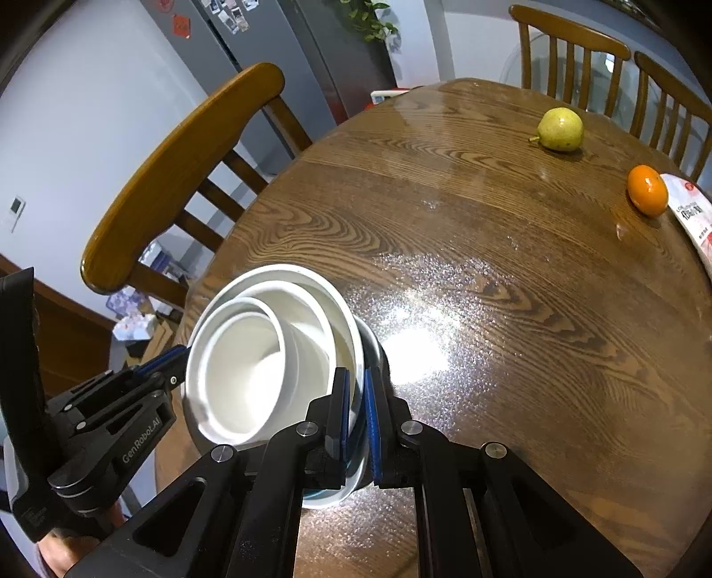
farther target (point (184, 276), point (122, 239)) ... Point (184, 276).
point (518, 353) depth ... 6.8 inches.
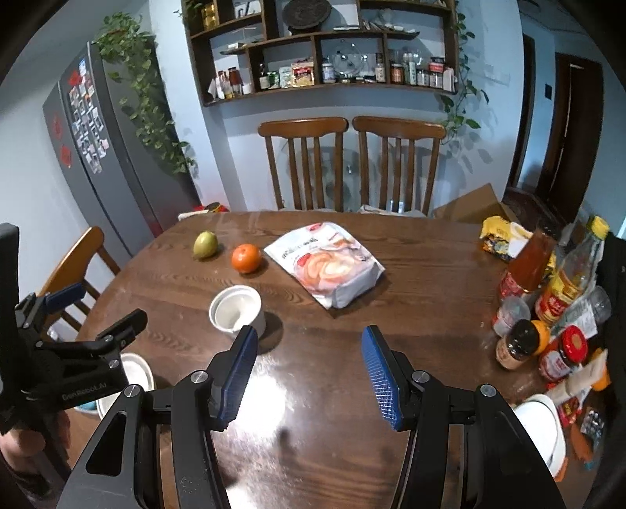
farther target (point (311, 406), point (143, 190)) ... Point (143, 190).
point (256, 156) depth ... 53.7 inches.
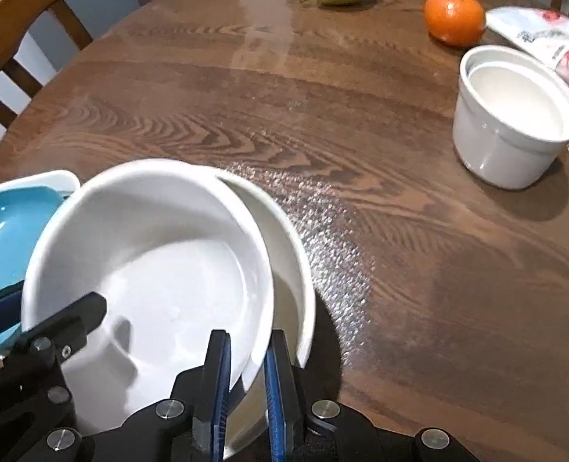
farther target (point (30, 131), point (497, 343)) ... Point (30, 131).
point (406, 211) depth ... 8.3 inches.
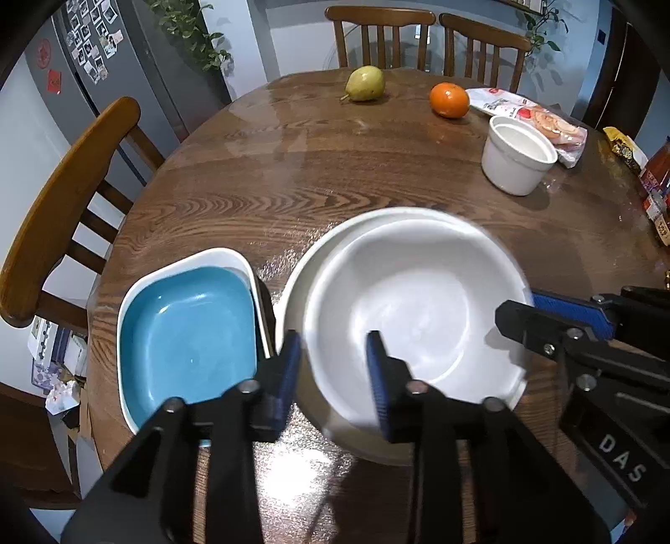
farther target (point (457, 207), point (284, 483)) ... Point (457, 207).
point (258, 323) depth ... 6.2 inches.
